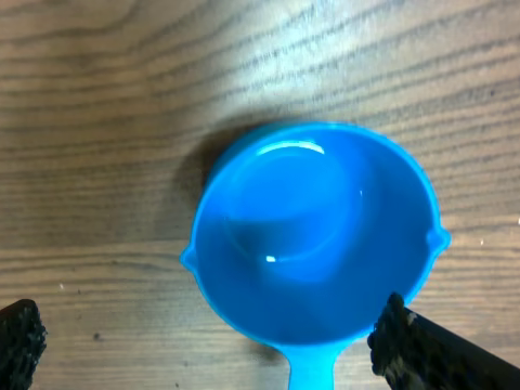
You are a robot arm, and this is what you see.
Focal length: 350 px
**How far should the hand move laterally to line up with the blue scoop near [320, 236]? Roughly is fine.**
Approximately 0.05 meters right.

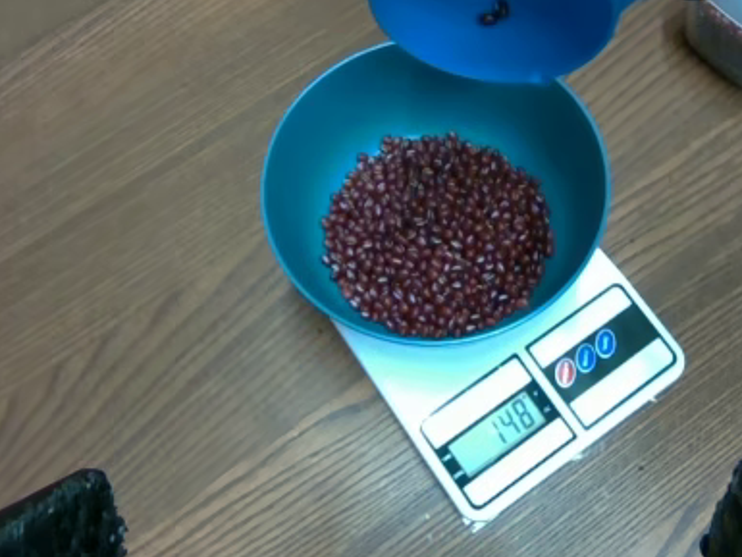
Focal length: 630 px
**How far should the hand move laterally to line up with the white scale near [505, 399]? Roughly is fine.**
Approximately 0.04 meters right.

